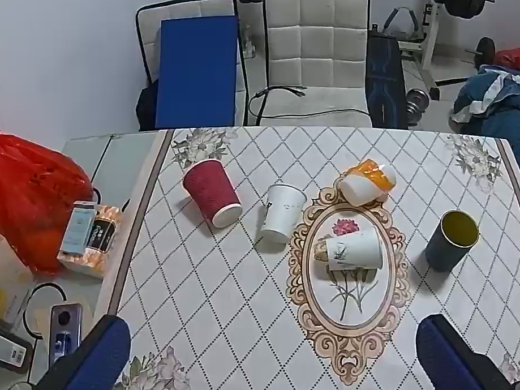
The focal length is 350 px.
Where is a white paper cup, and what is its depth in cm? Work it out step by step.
Location: (282, 211)
Opposite edges: (270, 248), (290, 185)
Apparent size = √((290 − 270)² + (248 − 185)²) = 66 px
Physical size ≈ 11.9 cm
Depth = focal length × physical size / apparent size = 350 × 11.9 / 66 = 63.1 cm
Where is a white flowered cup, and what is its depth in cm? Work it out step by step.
Location: (352, 251)
Opposite edges: (327, 253), (381, 248)
Apparent size = √((381 − 327)² + (253 − 248)²) = 54 px
Physical size ≈ 8.8 cm
Depth = focal length × physical size / apparent size = 350 × 8.8 / 54 = 57.0 cm
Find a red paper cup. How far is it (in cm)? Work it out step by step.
Location: (211, 193)
Opposite edges: (196, 163), (228, 226)
Apparent size = √((228 − 196)² + (226 − 163)²) = 71 px
Physical size ≈ 13.0 cm
Depth = focal length × physical size / apparent size = 350 × 13.0 / 71 = 64.1 cm
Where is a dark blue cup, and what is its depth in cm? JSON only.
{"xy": [451, 248], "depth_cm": 49.5}
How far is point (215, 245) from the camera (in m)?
0.63
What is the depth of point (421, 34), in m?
2.00
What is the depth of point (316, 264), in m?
0.60
